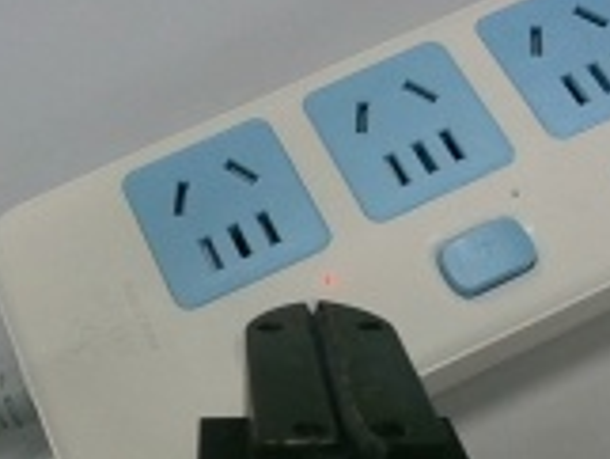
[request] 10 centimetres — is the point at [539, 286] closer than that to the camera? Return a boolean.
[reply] False
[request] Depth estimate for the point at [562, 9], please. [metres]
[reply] 0.191 metres.
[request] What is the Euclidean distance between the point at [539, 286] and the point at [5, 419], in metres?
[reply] 0.111 metres.
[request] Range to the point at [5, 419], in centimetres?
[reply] 16.3 centimetres.
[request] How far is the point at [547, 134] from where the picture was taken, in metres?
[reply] 0.177 metres.
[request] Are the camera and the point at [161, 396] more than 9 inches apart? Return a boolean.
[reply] False
